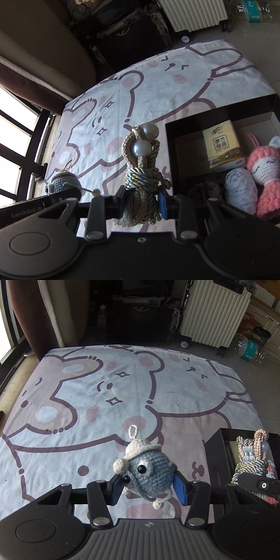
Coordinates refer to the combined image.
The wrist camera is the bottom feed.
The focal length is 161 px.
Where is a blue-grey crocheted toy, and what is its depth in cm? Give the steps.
Pixel: (149, 467)
Edges: (134, 493), (159, 444)
Size in pixels = √((159 - 134)² + (493 - 444)²) = 55 px
True size ≈ 4.9 cm
Distance from the camera = focal length × true size / size in pixels = 161 × 4.9 / 55 = 14.3 cm
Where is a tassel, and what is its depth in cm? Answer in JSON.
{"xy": [250, 465], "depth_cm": 16.4}
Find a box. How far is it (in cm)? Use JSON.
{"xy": [216, 457], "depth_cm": 27.7}
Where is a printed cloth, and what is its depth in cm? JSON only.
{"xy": [89, 413], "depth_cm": 32.4}
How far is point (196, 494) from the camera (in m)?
0.085
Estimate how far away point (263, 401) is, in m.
0.750
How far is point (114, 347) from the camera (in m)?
0.456
